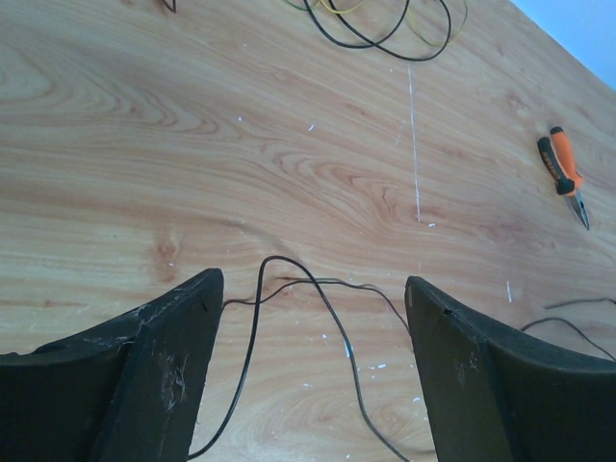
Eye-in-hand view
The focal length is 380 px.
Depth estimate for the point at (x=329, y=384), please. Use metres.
0.307
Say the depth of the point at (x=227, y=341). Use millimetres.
264
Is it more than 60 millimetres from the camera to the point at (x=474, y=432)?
Yes
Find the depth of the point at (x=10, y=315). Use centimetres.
20.1
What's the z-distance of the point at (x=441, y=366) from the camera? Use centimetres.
10.6
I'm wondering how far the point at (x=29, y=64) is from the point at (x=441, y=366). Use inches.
10.5
